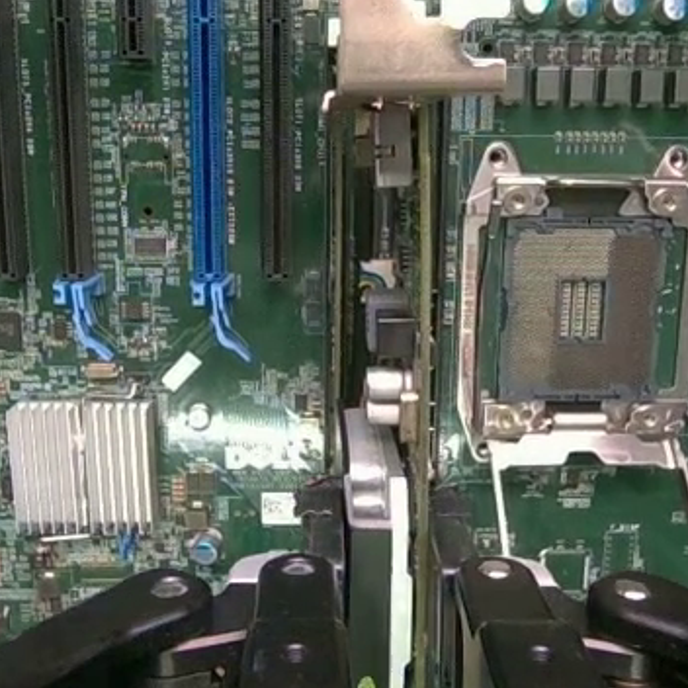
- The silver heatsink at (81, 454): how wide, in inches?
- 1.8 inches or so.
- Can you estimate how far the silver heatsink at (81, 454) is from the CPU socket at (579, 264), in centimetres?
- Around 16.8 centimetres, point to point.
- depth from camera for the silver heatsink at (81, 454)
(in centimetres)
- Close to 24.3 centimetres.
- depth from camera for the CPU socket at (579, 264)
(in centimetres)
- Maybe 24.0 centimetres.
